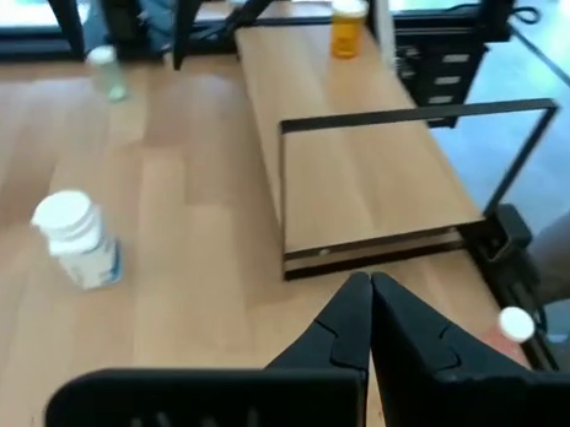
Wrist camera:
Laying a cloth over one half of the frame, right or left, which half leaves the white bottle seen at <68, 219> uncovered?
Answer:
right
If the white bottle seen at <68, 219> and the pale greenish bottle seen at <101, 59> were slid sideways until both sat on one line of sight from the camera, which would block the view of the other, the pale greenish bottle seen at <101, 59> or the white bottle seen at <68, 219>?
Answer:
the white bottle
